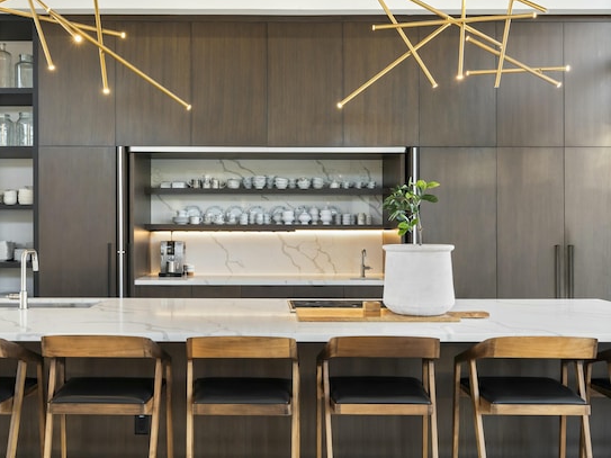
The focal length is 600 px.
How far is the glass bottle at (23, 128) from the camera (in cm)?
468.0
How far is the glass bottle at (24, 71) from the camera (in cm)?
474.2
